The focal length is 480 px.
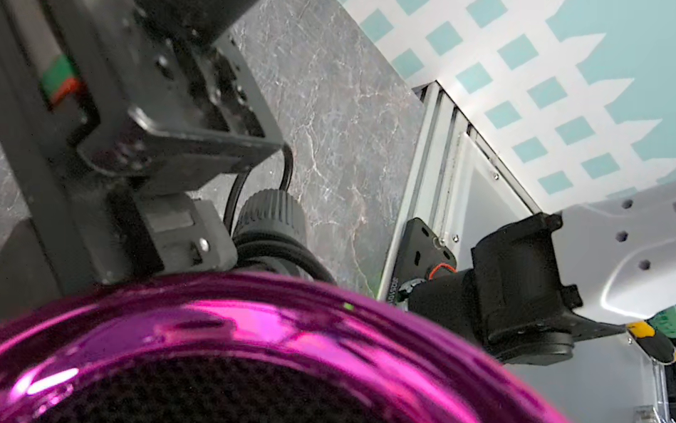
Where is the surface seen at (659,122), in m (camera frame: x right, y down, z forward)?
(0.332, -0.086, 0.645)

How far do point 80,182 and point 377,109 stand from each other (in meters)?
0.486

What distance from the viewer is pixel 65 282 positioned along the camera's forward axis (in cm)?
7.3

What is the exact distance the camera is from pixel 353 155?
0.487 m

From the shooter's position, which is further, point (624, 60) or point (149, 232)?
point (624, 60)

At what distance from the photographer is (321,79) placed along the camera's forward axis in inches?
19.23

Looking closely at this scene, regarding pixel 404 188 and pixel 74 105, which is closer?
pixel 74 105

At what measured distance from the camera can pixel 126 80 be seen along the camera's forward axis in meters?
0.070

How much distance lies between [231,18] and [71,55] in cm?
3.6

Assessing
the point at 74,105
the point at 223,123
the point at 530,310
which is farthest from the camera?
the point at 530,310

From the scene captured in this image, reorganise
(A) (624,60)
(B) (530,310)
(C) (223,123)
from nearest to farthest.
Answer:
(C) (223,123) → (B) (530,310) → (A) (624,60)

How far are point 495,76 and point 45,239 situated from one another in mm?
630

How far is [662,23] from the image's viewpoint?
579 millimetres

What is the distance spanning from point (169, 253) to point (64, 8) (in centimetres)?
4.4

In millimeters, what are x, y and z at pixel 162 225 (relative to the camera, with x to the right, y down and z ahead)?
(-36, 2, 93)

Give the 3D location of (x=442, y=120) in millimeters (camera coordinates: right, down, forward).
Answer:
(113, -100, 638)

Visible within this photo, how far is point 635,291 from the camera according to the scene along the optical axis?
1.021 ft

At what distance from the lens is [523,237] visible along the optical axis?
1.190 feet

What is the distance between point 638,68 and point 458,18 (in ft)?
0.607

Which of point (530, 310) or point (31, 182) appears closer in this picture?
point (31, 182)

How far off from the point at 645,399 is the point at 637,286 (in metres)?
0.565

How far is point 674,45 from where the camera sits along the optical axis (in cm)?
59.1

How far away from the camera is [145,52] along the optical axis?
78 millimetres
